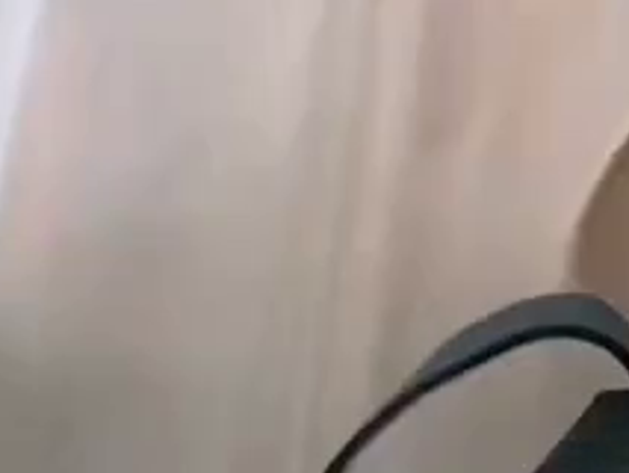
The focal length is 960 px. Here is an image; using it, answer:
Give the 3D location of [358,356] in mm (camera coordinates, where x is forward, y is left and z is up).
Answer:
(150, -7, -18)

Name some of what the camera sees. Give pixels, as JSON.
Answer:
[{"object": "black band", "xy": [388, 441]}]

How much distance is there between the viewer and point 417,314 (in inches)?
5.81

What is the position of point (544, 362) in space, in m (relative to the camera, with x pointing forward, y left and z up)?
(0.140, -0.034, -0.019)

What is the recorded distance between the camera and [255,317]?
15.6cm

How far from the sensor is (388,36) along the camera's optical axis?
0.15 meters

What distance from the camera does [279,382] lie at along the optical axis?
0.504 feet

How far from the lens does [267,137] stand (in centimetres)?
15.8

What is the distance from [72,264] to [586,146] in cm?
8.3

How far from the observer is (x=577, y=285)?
138 millimetres

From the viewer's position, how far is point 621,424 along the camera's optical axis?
0.09 m

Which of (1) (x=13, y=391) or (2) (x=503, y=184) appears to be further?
(1) (x=13, y=391)

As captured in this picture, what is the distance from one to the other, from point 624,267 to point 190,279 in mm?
68

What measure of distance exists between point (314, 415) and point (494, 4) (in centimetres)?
7.0

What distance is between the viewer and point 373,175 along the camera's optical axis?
0.499 feet

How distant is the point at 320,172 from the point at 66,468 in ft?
0.20

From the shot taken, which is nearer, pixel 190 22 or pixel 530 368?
pixel 530 368

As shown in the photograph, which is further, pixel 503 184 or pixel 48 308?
pixel 48 308
